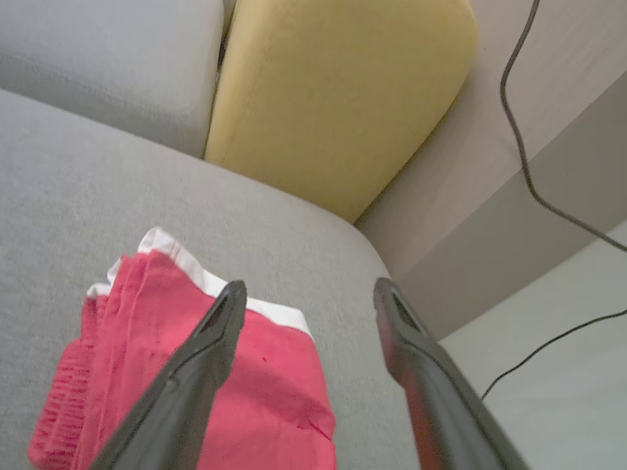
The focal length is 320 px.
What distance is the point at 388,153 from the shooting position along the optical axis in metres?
0.523

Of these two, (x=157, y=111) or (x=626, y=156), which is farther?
(x=157, y=111)

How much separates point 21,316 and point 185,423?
0.203 metres

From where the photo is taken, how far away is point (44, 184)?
276 mm

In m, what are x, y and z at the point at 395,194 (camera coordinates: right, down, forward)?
(0.150, -0.074, 0.605)

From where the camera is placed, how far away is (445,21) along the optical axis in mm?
452

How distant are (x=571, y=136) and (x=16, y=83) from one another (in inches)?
27.93

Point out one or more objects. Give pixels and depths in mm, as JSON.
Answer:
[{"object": "mustard-yellow upholstered backrest", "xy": [336, 98], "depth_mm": 463}]

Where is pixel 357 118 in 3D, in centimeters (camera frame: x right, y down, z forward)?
(6.3, -16.7, 48.2)

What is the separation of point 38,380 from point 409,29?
1.694 feet

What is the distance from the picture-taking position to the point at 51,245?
23.5cm

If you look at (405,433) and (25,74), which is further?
(25,74)

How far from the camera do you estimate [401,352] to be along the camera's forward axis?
8.1 centimetres

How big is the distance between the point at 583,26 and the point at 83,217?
0.613 metres

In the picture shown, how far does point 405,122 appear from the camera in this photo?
0.495 meters

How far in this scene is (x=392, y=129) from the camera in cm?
49.8

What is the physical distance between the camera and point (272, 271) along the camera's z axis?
1.131 feet

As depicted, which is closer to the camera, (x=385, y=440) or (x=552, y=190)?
(x=385, y=440)
